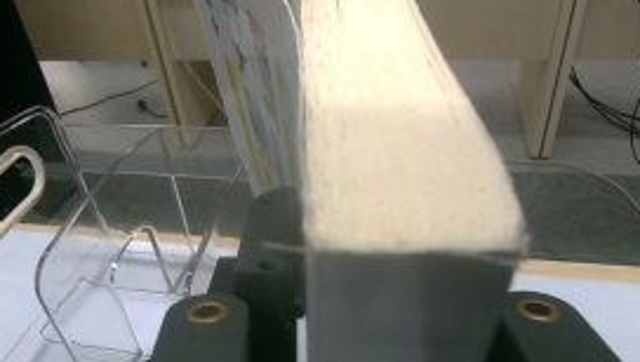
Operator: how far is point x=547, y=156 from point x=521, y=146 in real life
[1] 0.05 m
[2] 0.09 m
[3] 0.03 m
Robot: [2] 0.09 m
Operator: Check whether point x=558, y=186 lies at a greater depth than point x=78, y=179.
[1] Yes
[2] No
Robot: [1] Yes
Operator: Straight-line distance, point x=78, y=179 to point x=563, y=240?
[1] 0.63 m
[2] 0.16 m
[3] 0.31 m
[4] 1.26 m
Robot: [4] 1.26 m
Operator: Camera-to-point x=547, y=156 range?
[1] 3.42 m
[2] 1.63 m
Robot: [2] 1.63 m
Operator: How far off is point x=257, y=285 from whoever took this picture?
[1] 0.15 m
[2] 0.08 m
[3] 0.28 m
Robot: [2] 0.08 m
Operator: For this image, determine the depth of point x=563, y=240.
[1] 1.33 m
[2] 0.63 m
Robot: [1] 1.33 m
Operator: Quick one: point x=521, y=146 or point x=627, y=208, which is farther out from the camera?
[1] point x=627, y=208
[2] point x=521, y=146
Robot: [2] point x=521, y=146
